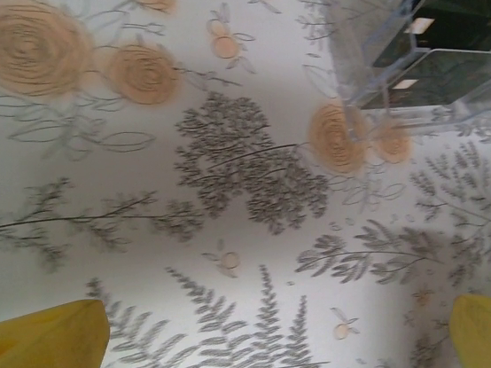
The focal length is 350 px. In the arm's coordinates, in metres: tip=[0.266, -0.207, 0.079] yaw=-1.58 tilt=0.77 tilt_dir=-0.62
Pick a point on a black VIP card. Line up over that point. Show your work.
Black VIP card: at (444, 75)
Spot straight below the gripper: (205, 287)
Offset right in the image ≈ 0.120 m
Offset up in the image ≈ 0.106 m
Image right, in the arm's axes = (cos(yaw), sin(yaw)) = (cos(-1.58), sin(-1.58)) = (-0.009, -1.000)
Image up, in the arm's axes = (-sin(yaw), cos(yaw)) = (1.000, -0.009)
Move = offset right * image right + offset up * image up = 0.120 * (-0.009, -1.000) + 0.106 * (1.000, -0.009) = (0.105, -0.121) m
Goal = tip + move = (0.266, -0.207) + (0.105, -0.121) = (0.371, -0.328) m
Length of the move = sqrt(0.105^2 + (-0.121)^2) = 0.160 m
Already lined up (within 0.02 m)? 0.160 >= 0.02, so no
